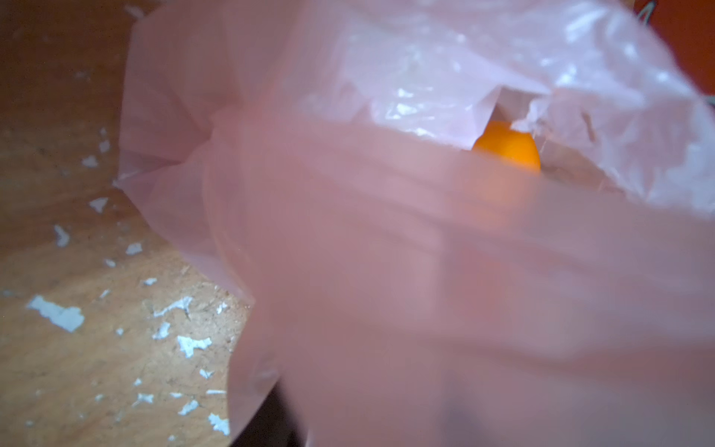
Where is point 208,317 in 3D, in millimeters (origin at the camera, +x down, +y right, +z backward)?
(54, -87, -143)

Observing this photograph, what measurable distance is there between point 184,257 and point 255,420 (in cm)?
9.8

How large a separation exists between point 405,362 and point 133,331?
136 millimetres

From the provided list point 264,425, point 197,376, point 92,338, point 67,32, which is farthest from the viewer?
point 197,376

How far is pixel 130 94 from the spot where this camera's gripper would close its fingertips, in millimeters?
143

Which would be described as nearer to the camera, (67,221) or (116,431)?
(67,221)

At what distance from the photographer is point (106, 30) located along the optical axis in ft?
0.335

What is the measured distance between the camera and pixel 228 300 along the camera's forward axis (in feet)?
0.480

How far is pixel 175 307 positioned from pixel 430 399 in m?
0.135

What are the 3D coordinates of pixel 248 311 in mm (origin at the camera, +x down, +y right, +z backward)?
(54, -69, -153)

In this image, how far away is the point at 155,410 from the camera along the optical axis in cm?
13.8

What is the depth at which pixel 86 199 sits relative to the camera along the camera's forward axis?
0.109m

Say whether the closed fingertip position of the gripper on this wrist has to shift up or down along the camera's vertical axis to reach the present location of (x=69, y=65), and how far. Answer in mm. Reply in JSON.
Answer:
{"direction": "up", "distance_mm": 107}

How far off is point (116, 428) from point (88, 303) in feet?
0.223

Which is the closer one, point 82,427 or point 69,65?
point 69,65

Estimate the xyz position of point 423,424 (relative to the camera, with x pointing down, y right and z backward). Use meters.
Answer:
(0.055, 0.018, -0.071)

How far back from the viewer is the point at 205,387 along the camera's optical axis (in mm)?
150

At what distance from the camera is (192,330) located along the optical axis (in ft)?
0.460

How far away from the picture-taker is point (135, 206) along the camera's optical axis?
117mm

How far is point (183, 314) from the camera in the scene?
13.6cm

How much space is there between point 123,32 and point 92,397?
0.526 feet

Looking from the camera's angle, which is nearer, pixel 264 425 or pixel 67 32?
pixel 264 425

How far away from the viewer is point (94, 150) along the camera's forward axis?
0.351ft

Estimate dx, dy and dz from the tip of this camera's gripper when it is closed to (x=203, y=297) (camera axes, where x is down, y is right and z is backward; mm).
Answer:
(-8, -88, -44)

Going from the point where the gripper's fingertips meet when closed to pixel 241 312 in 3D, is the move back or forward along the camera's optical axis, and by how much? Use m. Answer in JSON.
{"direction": "forward", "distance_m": 0.056}

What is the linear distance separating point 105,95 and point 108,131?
0.53 inches

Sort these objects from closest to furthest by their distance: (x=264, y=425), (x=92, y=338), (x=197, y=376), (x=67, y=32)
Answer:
(x=264, y=425), (x=67, y=32), (x=92, y=338), (x=197, y=376)
